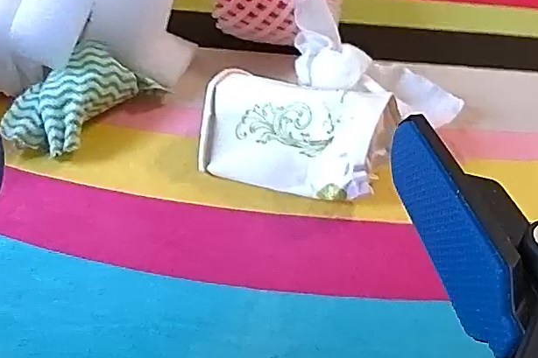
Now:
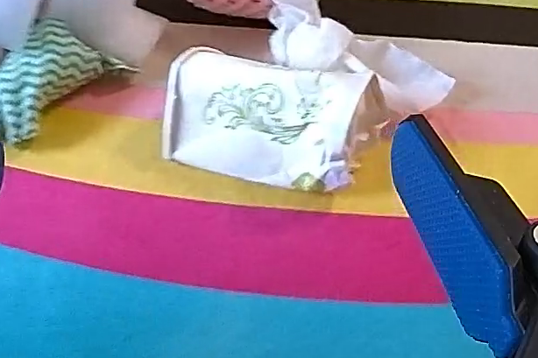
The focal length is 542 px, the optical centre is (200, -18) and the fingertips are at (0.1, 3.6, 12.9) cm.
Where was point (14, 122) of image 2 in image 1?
[57, 136]
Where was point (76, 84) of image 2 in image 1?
[114, 102]
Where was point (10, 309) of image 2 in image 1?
[58, 309]
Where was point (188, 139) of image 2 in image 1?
[221, 154]
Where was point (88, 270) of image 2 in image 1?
[130, 272]
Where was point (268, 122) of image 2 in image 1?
[297, 137]
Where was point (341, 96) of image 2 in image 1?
[362, 114]
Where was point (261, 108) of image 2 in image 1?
[291, 124]
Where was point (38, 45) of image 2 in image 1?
[80, 65]
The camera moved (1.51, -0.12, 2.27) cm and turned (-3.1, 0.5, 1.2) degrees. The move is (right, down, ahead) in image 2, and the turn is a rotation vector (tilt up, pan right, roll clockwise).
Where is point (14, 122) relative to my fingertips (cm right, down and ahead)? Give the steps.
In image 1: (57, 136)
Lens distortion: too large to triangulate
Depth by eye ~ 24.7 cm
Right of the camera ~ -9.1 cm
Down from the camera ~ 6.9 cm
Offset = (right, down, depth) - fingertips = (-9.1, 6.9, 24.7) - (0.1, 3.6, 12.9) = (-9.2, 3.3, 11.8) cm
Would closing now pinch that exact spot? no
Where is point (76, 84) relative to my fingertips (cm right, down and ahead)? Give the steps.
In image 1: (114, 102)
Lens distortion: small
Without the rotation = (114, 102) rotated by (3.1, -0.5, -1.2) degrees = (112, 74)
Parallax in x = 112 - 76 = 36 px
Pixels from centre = 112 - 200 = -88 px
Depth = (focal length * move right - pixels from centre * move ahead) / parallax = (542 * 1.51 - (-88) * 2.27) / 36 = (818.42 - (-199.76)) / 36 = 1018.18 / 36 = 28.3 cm
Right of the camera ~ -6.7 cm
Down from the camera ~ 5.5 cm
Offset = (right, down, depth) - fingertips = (-6.7, 5.5, 28.3) - (0.1, 3.6, 12.9) = (-6.8, 1.9, 15.4) cm
Would closing now pinch that exact spot? no
